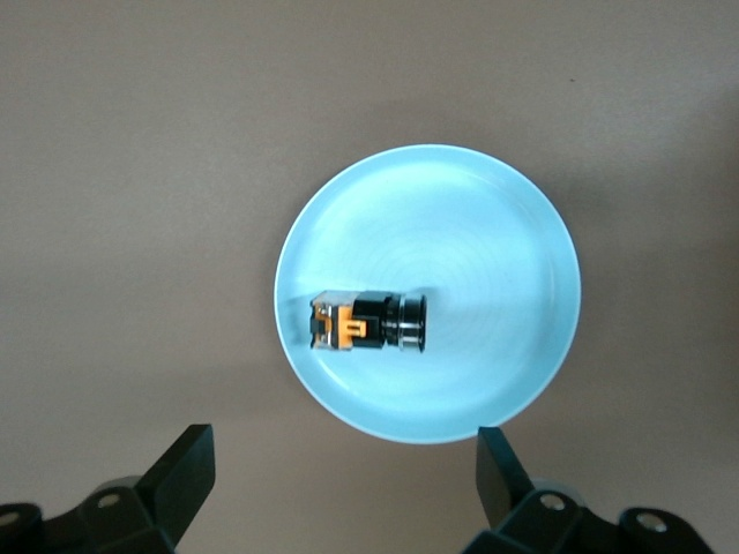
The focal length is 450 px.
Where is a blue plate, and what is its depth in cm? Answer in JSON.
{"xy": [440, 222], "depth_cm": 27.8}
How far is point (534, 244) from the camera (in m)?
0.28
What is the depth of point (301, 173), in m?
0.28
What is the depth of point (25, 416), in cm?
30.8
